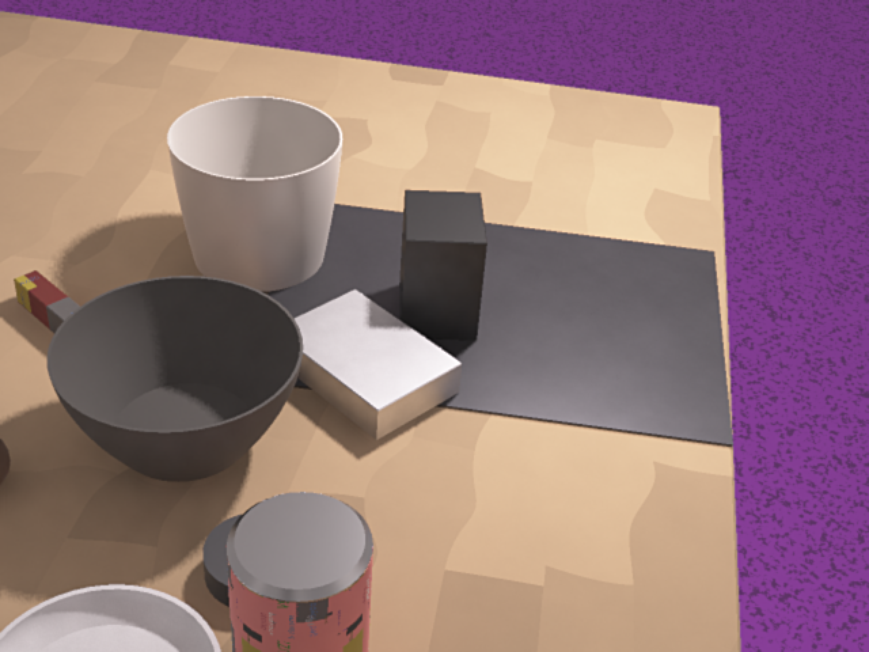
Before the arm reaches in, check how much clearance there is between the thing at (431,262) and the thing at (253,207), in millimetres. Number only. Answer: 56
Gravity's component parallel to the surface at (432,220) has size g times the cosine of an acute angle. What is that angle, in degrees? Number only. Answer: 90
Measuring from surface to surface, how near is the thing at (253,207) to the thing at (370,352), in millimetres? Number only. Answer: 58
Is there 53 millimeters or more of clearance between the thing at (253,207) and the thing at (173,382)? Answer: yes
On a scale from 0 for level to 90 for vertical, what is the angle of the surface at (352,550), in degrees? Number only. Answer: 0
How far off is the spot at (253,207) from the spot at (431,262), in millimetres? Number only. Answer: 140
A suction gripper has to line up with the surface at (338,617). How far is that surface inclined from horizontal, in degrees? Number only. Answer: 90
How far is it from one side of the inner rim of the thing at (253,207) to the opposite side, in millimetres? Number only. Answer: 131
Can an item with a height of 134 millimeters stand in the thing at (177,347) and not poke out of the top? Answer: no
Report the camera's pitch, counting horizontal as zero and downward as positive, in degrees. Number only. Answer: 37
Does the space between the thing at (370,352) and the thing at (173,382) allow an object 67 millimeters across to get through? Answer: no
